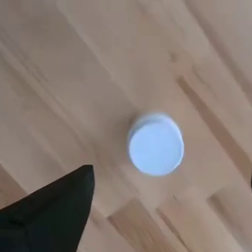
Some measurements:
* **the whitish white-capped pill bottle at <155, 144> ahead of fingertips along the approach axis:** 0.046 m
